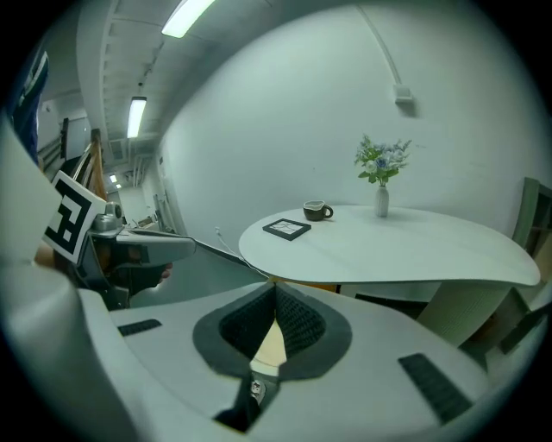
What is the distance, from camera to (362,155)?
0.42 metres

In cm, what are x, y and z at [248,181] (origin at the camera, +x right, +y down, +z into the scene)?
(-21.5, -30.7, 102.6)

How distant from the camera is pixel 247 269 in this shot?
4.693ft

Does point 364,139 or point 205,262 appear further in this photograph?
point 205,262

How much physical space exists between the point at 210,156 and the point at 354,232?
1.40 meters

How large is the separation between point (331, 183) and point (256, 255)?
601 mm

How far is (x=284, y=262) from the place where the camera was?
31.2 centimetres

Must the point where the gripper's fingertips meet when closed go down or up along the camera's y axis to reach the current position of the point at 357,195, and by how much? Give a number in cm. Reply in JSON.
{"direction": "up", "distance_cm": 18.6}

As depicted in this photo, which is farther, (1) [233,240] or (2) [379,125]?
(1) [233,240]

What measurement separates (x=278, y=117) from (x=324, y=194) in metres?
0.58

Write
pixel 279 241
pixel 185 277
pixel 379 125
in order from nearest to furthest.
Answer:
pixel 279 241 → pixel 379 125 → pixel 185 277

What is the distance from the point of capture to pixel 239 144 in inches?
37.47

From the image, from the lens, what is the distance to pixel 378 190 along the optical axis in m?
0.46

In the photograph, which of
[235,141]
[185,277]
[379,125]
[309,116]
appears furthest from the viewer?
[185,277]

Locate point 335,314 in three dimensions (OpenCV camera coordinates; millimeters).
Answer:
(34, 54, 60)

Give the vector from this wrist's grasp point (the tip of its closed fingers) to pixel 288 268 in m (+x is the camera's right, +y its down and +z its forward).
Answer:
(0.037, 0.061, 0.182)

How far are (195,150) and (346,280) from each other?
5.944 ft

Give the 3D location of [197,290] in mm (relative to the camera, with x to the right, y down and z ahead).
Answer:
(-822, 756, 1167)

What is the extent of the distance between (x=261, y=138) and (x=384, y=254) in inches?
37.33

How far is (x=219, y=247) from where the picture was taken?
1689 mm

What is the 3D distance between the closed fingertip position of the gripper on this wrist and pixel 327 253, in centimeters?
25.8

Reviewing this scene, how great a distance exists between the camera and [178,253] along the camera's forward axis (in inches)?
5.57

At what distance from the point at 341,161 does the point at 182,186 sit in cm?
220.5

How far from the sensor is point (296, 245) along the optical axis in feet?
1.24

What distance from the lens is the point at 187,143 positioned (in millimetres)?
1368

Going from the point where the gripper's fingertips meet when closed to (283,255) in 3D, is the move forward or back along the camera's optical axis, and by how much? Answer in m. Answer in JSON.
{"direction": "forward", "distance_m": 0.233}

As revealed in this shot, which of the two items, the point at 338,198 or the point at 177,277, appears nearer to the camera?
the point at 338,198
